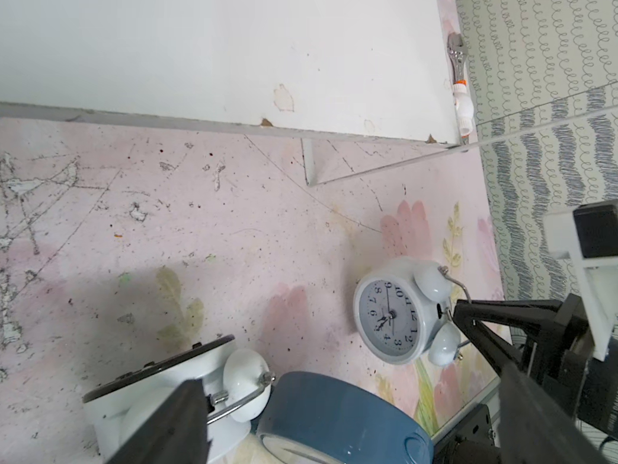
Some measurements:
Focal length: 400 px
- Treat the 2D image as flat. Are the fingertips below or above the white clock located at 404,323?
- below
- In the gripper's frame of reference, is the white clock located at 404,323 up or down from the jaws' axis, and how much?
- down by 18.5 centimetres
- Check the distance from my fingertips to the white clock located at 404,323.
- 27.6 centimetres
